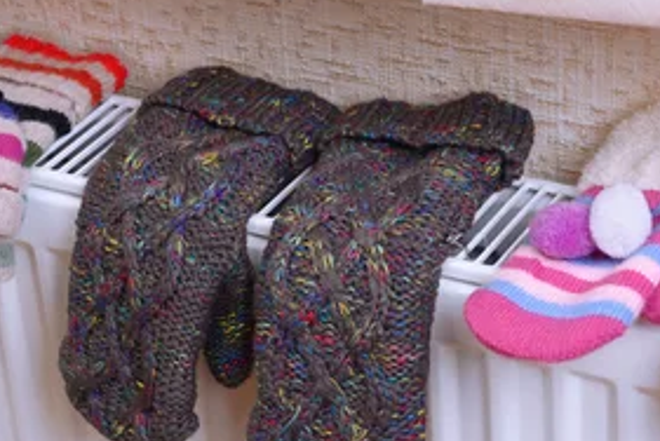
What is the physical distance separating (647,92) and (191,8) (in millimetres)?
290

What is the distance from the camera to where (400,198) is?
40.9 inches

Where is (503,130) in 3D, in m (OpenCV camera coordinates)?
(0.10, -0.05, 1.10)

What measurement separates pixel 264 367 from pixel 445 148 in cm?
16

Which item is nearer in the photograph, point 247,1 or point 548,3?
point 548,3

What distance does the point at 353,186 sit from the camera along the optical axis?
1.06 m

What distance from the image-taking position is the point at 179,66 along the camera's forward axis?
4.10 ft

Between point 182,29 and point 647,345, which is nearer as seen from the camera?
point 647,345

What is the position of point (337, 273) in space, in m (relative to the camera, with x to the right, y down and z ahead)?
(0.00, 0.03, 1.00)

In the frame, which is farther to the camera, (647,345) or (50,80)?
(50,80)

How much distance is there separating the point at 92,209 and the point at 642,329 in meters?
0.31

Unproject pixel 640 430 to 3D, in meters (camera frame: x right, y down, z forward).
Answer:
(0.16, 0.11, 1.02)

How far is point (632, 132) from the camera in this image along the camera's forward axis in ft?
3.56

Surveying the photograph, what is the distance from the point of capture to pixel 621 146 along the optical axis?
3.55 feet

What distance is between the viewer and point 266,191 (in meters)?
1.10

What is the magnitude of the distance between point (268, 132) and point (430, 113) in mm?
92

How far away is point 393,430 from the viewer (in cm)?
102

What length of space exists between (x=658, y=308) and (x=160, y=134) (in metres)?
0.31

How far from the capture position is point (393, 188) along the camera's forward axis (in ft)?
3.44

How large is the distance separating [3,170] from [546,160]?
0.31 metres

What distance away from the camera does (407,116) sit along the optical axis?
112 cm
